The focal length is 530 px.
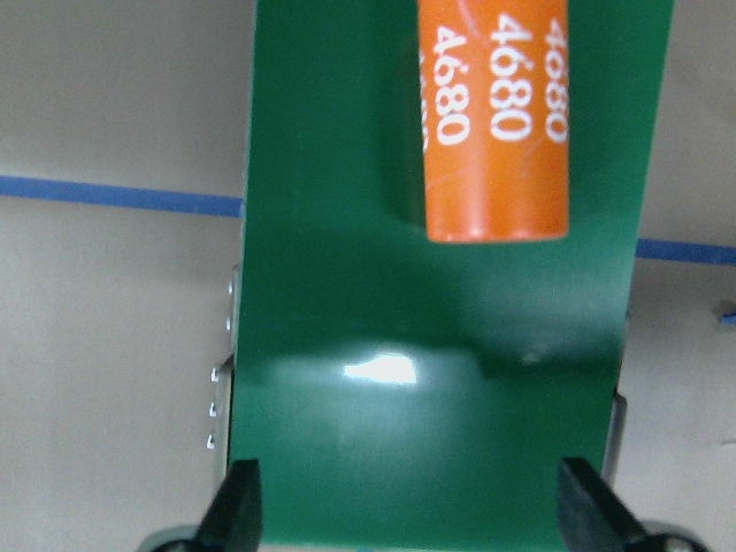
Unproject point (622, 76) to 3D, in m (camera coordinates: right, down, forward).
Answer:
(0.091, -0.073, 0.194)

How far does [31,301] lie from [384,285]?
195 millimetres

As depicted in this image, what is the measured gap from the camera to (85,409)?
28.1cm

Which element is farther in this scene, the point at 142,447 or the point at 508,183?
the point at 142,447

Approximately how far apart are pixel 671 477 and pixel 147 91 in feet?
1.14

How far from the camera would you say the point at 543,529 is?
215 millimetres

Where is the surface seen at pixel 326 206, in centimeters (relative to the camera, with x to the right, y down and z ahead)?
(-1.7, -2.5, 19.5)

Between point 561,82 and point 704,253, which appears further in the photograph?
point 704,253

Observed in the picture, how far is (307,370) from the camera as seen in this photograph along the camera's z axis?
0.665ft

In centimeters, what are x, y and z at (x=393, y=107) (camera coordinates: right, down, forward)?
(0.8, -6.0, 19.1)

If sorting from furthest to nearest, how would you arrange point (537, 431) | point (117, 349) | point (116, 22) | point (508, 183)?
1. point (117, 349)
2. point (116, 22)
3. point (537, 431)
4. point (508, 183)

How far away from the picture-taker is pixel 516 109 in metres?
0.16

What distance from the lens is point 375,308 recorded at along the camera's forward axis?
7.88 inches

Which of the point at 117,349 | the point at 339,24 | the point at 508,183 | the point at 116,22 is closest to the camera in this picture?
the point at 508,183

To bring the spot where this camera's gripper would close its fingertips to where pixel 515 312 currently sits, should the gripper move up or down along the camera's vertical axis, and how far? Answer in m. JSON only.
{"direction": "up", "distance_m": 0.044}

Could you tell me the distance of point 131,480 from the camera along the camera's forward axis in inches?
11.31

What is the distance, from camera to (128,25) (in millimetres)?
257

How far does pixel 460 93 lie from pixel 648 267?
0.568ft

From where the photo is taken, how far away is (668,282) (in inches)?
11.11

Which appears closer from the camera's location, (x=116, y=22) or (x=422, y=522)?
(x=422, y=522)

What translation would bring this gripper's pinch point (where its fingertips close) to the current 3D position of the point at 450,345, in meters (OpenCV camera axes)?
(0.018, -0.032, 0.043)

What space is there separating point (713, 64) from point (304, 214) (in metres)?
0.23

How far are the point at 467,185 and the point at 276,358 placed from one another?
9.5 cm

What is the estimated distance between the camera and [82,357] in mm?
277

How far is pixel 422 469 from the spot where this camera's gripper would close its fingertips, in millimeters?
53

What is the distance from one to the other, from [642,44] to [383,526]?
0.21m

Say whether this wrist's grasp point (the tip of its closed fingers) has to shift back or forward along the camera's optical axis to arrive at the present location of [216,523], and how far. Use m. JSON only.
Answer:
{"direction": "back", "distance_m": 0.047}
